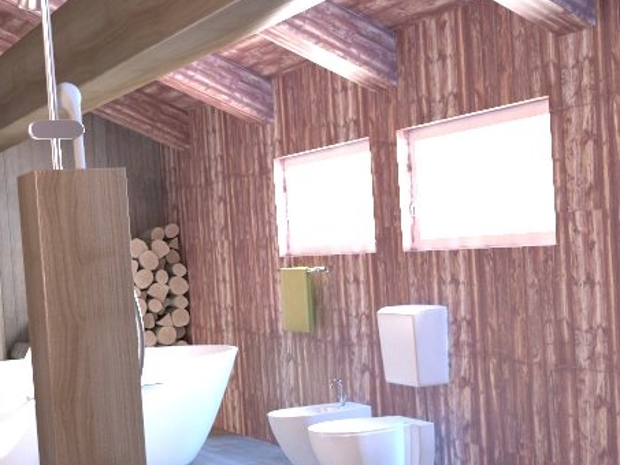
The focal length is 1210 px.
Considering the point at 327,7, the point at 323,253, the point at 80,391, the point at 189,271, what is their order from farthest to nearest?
the point at 189,271 → the point at 323,253 → the point at 327,7 → the point at 80,391

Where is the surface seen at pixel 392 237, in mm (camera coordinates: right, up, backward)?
(404, -25, -5959)

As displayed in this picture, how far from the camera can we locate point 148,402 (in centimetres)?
645

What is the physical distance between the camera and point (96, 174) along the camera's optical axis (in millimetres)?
3504

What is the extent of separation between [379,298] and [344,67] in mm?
1166

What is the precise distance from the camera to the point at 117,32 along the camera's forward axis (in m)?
4.92

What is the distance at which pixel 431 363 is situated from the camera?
18.0 feet

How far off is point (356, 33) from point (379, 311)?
51.5 inches

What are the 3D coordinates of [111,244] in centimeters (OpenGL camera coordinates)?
(-57, -4, -351)

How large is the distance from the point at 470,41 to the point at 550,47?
0.59 m

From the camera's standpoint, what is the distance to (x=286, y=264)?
283 inches

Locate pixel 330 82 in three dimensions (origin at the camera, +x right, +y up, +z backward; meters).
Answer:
(0.11, 0.79, -6.51)

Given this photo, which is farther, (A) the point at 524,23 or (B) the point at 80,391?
(A) the point at 524,23

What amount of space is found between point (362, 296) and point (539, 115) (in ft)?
5.73

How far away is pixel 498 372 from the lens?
5132 millimetres

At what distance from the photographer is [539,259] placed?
482 centimetres

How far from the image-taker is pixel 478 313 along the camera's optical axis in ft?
17.3

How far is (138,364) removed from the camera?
3531mm

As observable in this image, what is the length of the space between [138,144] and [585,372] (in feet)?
17.5

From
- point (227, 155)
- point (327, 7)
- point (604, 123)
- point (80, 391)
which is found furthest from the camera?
point (227, 155)

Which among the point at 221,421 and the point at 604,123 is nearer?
the point at 604,123

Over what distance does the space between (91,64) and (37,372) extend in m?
2.04

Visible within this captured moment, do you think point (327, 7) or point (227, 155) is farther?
point (227, 155)
